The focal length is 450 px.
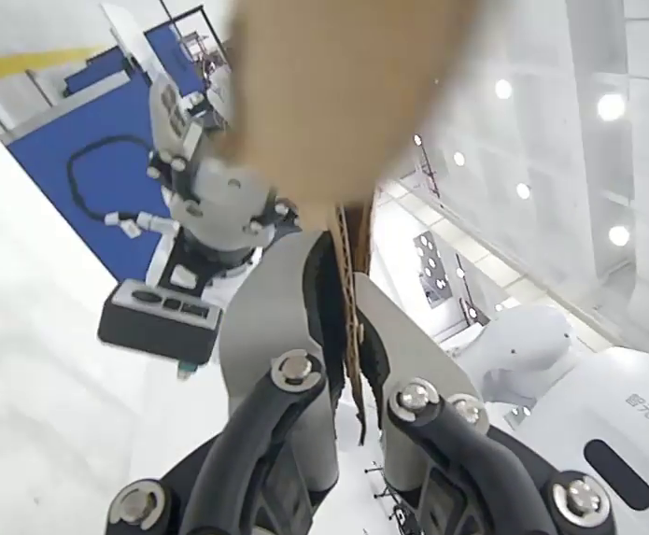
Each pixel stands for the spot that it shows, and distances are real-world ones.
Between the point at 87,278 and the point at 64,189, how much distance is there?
0.643 metres

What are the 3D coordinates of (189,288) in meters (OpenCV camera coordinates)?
(-0.104, 0.016, 0.356)

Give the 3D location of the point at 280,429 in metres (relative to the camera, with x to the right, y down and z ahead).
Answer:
(-0.008, 0.030, 0.082)

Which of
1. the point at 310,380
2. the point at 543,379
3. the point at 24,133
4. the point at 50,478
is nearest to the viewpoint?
the point at 310,380

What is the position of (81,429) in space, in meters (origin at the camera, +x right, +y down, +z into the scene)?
(-0.233, 0.155, 0.440)

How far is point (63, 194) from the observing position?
1.120 m

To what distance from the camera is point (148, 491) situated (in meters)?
0.075

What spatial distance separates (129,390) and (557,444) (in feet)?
1.574

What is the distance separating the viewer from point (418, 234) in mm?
6875

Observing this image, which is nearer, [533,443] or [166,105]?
[166,105]

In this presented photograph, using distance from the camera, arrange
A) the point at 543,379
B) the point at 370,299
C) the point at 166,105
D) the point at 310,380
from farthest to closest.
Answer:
the point at 543,379, the point at 166,105, the point at 370,299, the point at 310,380

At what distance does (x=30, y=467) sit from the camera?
1.181 ft

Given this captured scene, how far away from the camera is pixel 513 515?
6.4 centimetres

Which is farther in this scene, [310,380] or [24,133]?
[24,133]

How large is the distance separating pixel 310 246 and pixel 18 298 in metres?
0.440

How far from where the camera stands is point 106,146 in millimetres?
1094

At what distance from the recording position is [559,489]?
0.070 meters

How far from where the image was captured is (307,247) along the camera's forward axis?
122 mm

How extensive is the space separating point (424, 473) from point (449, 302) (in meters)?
6.961

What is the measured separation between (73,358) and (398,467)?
1.595 feet

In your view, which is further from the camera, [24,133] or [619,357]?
[24,133]

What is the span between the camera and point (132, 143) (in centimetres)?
110.7

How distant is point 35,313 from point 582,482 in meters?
0.513
